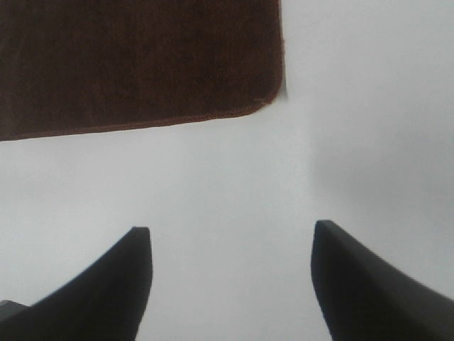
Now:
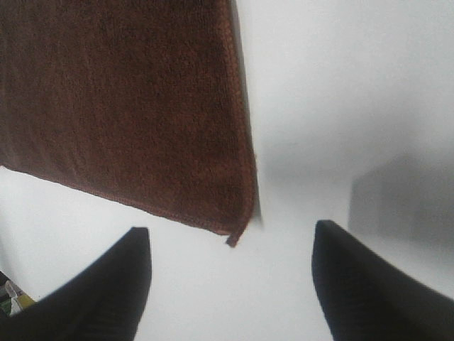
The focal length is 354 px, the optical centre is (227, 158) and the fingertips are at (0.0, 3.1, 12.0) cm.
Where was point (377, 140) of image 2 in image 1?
out of view
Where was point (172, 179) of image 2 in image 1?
[205, 82]
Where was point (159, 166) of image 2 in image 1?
[192, 74]
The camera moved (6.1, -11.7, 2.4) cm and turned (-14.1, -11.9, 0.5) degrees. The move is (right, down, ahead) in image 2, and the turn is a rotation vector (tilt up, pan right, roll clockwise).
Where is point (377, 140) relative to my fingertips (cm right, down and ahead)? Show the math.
Same point in image 1: out of view, so can't triangulate
Depth ≈ 11.9 cm
Right of the camera = (x - centre x) * depth / focal length = (377 - 227) * 11.9 / 354 = 5.0 cm
Down from the camera = (y - centre y) * depth / focal length = (140 - 158) * 11.9 / 354 = -0.6 cm
From the fingertips = (right, down, depth) - fingertips = (5.0, -0.6, 11.9) - (0.0, 3.1, 12.0) = (5.0, -3.7, -0.1) cm
Between the fingers? no
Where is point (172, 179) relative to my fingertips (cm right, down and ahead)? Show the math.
Same point in image 1: (205, 82)
Lens distortion: small
Without the rotation = (205, 82) rotated by (14.1, 11.9, -0.5) degrees = (280, -18)
Disparity in y = -18 - 179 = -197 px
Pixels from centre = -18 - 158 = -176 px
Depth = (focal length * move down - pixels from centre * move ahead) / disparity = (354 * (-11.7) - (-176) * 2.4) / (-197) = (-4141.8 - (-422.4)) / (-197) = -3719.4 / (-197) = 18.9 cm
Right of the camera = (x - centre x) * depth / focal length = (172 - 227) * 18.9 / 354 = -2.9 cm
Down from the camera = (y - centre y) * depth / focal length = (179 - 158) * 18.9 / 354 = 1.1 cm
From the fingertips = (right, down, depth) - fingertips = (-2.9, 1.1, 18.9) - (0.0, 3.1, 12.0) = (-2.9, -2.0, 6.9) cm
Between the fingers? no
